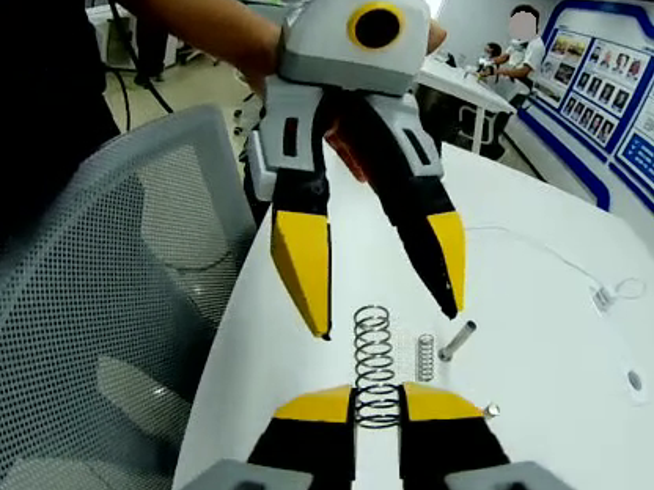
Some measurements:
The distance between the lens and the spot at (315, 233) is 5.0 inches.
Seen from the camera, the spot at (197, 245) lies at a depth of 13.2 inches.
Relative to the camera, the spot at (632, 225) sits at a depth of 68.1 inches.
